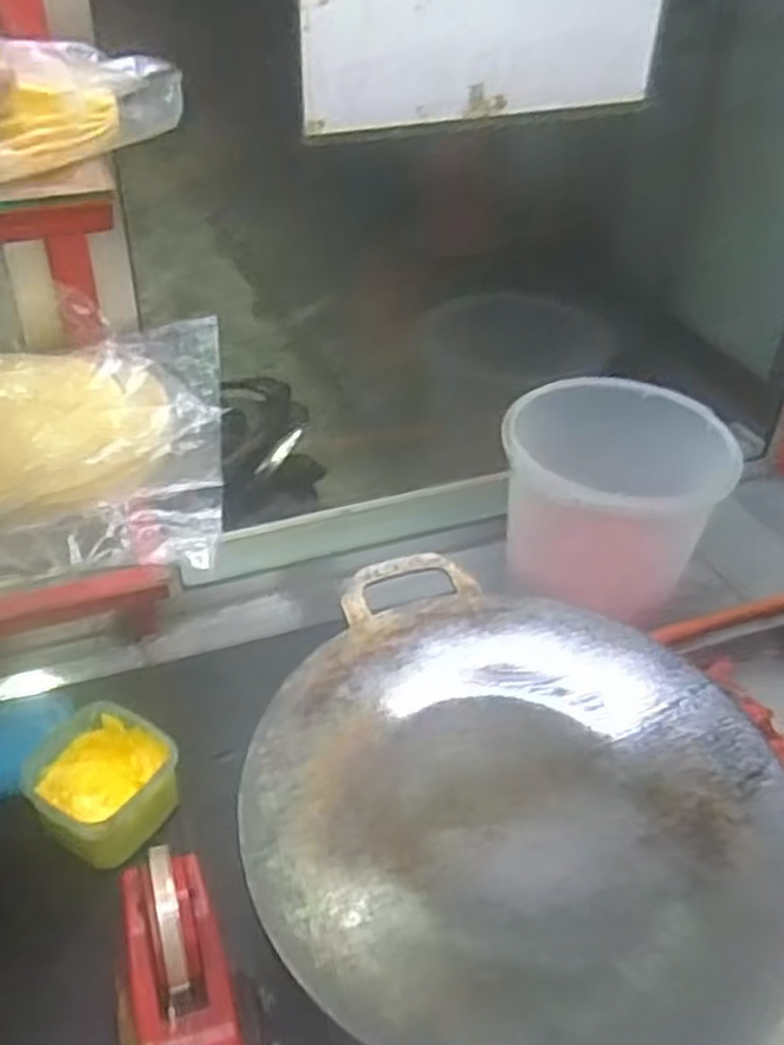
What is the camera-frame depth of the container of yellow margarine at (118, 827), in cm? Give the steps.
Opposite edges: (155, 724), (56, 840)
Physical size across the line of sight ≈ 12.1 cm
Size in pixels = √((155 − 56)² + (840 − 724)²) = 153 px
Focal length ≈ 890 px
Depth = focal length × physical size / size in pixels = 890 × 12.1 / 153 = 70.4 cm
